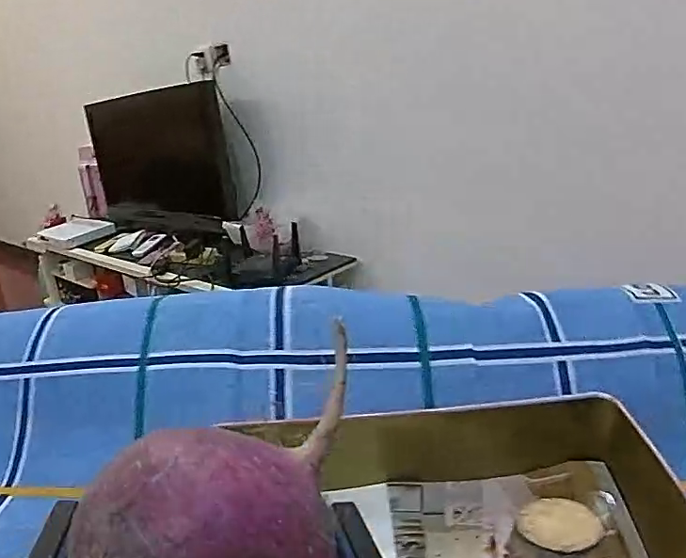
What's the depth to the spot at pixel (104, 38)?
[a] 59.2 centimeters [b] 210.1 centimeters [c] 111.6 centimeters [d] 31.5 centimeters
[b]
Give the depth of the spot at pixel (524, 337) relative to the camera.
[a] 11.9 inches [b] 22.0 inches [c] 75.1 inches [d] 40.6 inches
[a]
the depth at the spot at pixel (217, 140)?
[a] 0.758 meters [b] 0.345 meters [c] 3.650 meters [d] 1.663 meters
[d]
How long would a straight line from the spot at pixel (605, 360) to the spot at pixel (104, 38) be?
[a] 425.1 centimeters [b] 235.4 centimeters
[b]
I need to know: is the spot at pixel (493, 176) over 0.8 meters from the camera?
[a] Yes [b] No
[a]
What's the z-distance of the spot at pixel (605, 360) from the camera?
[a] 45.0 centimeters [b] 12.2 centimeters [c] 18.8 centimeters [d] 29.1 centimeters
[d]
